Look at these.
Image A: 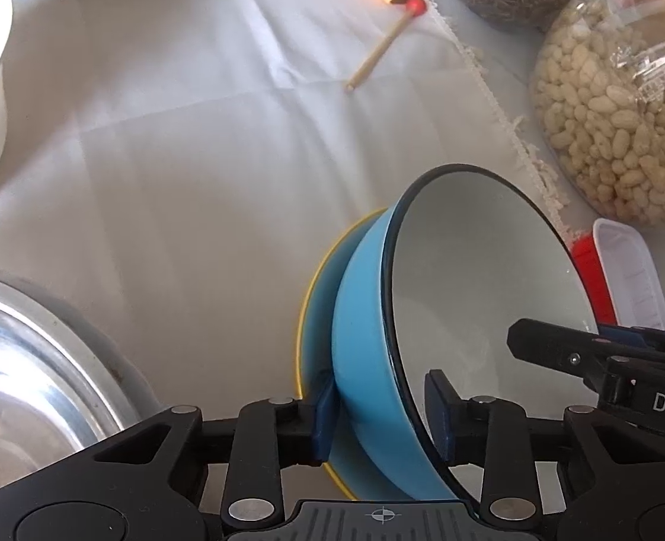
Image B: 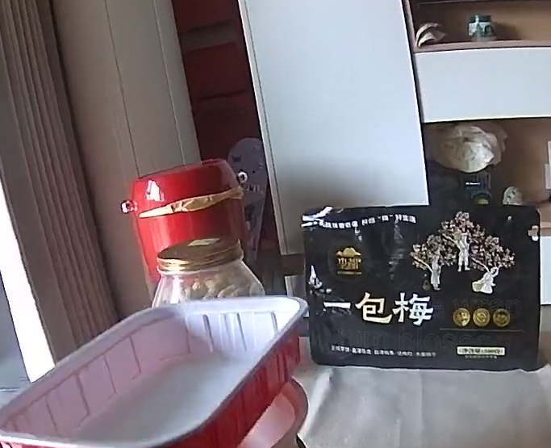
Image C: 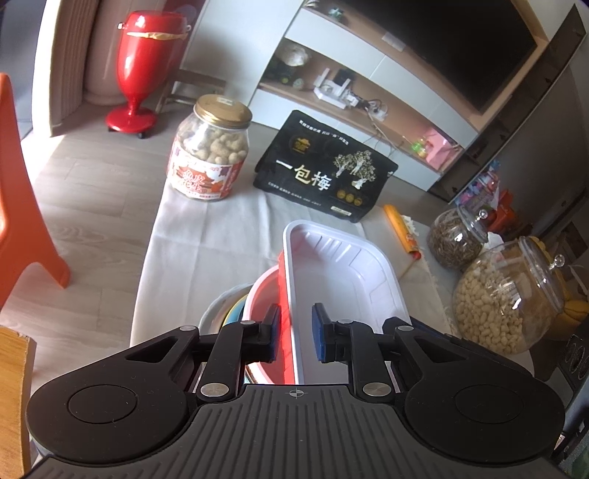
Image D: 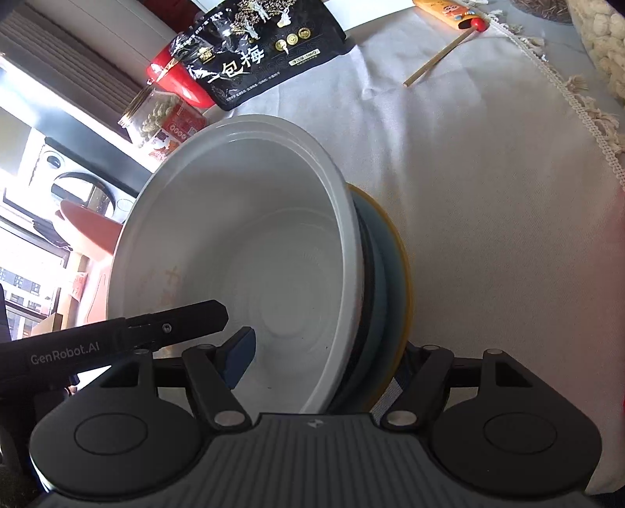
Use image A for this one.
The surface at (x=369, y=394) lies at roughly 117 millimeters from the camera.
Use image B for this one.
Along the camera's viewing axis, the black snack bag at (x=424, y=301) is 587 millimeters out.
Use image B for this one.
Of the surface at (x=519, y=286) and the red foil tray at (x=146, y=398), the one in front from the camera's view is the red foil tray at (x=146, y=398).
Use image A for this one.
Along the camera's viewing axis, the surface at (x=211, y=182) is 241 millimeters out.
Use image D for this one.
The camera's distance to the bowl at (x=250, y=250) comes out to 151 millimeters.
